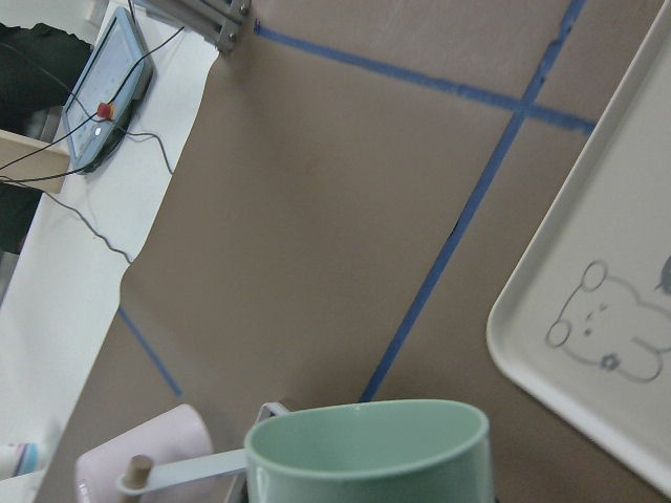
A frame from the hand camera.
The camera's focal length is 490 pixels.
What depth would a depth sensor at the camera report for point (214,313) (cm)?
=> 54.2 cm
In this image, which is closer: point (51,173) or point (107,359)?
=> point (107,359)
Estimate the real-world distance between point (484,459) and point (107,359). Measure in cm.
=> 61.1 cm
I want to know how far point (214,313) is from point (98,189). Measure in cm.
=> 62.7 cm
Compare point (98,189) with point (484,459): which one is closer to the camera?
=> point (484,459)
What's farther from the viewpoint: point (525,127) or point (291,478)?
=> point (525,127)
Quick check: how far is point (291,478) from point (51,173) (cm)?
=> 116.3 cm
